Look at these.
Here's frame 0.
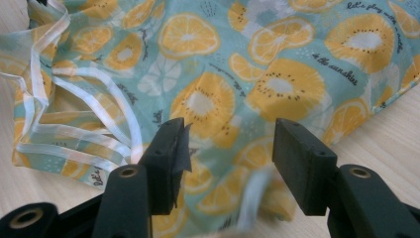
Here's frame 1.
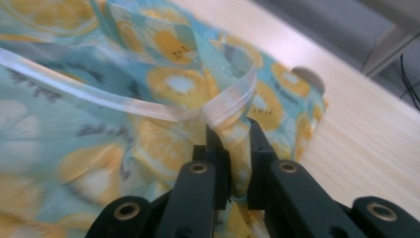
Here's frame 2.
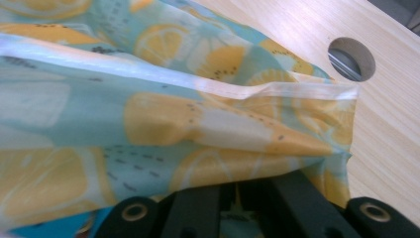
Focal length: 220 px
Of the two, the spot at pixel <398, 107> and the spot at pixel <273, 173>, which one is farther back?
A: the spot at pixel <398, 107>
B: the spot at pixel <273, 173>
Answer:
A
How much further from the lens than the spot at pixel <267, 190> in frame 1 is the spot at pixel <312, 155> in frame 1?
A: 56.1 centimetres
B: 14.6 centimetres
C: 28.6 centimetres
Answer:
B
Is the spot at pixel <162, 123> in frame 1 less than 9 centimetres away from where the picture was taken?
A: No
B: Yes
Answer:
A
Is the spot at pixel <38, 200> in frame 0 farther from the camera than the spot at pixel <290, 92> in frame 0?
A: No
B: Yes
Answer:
B
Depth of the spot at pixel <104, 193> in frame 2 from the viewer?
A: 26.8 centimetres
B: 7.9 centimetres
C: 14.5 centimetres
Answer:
B
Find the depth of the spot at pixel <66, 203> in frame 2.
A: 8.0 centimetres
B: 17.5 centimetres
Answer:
A
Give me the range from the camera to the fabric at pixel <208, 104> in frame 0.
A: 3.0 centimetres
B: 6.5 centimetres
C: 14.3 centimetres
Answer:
C
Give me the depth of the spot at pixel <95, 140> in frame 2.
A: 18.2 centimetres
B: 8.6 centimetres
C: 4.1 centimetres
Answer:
B
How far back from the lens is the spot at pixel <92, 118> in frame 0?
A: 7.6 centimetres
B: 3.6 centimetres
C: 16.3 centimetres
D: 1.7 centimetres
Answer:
C
